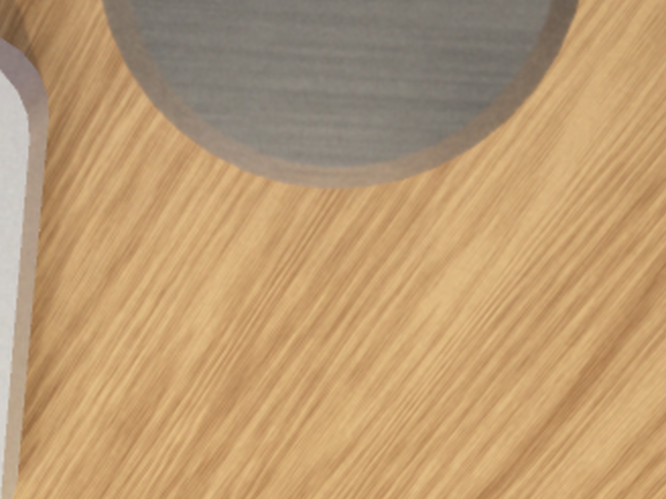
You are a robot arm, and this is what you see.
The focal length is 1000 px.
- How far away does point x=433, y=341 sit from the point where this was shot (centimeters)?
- 27.4cm
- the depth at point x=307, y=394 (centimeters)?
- 27.9cm
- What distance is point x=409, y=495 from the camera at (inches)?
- 11.5in
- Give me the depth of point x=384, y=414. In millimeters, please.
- 282mm
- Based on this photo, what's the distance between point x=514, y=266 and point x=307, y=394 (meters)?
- 0.066m
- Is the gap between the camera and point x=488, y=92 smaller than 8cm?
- nope
